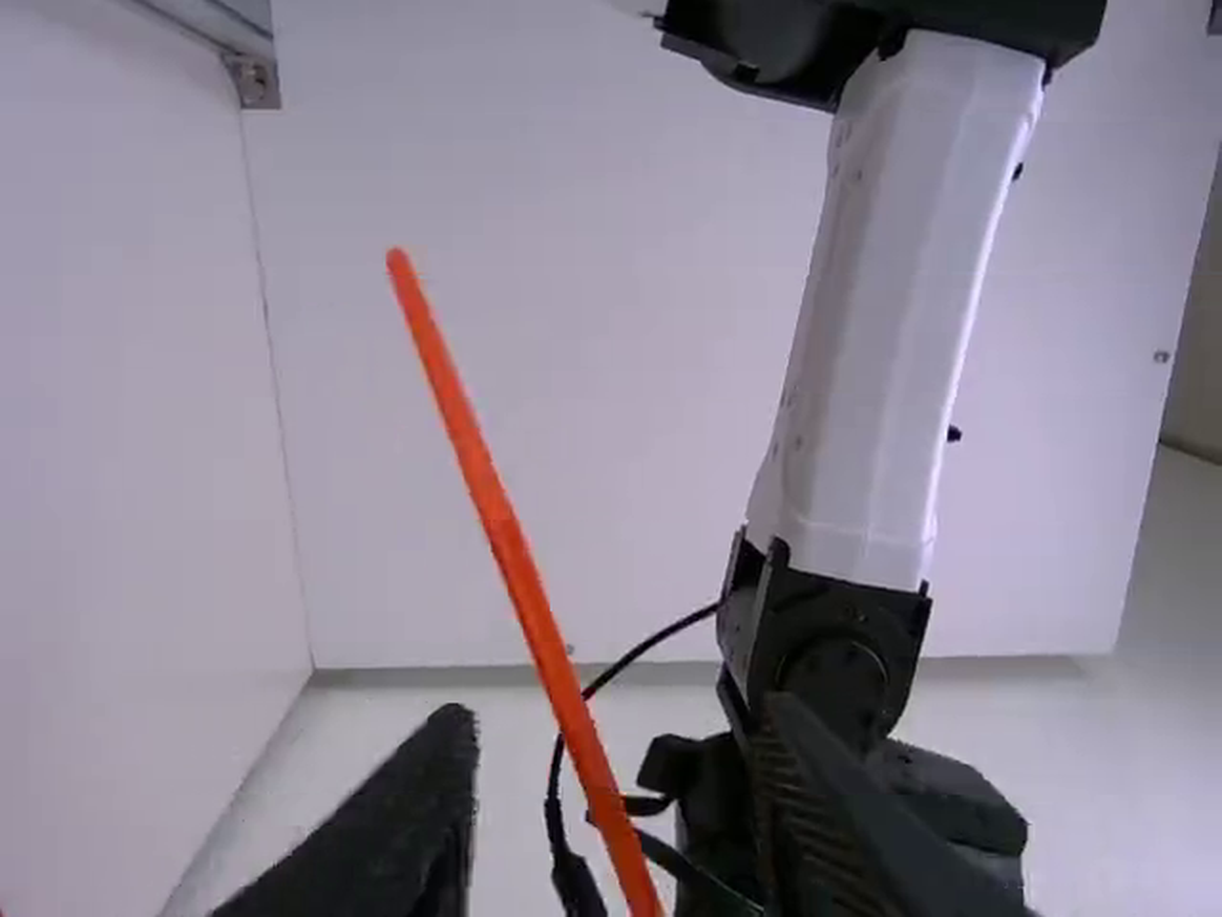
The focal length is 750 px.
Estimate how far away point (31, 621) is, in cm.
43.8
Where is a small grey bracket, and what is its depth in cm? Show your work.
Position in the image: (256, 77)
Endpoints: (251, 56), (251, 107)
Size in the image = 107 - 56 = 51 px
Real size ≈ 4.4 cm
Depth = focal length × real size / size in the image = 750 × 4.4 / 51 = 64.7 cm
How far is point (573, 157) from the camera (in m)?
0.735
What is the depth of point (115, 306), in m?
0.519
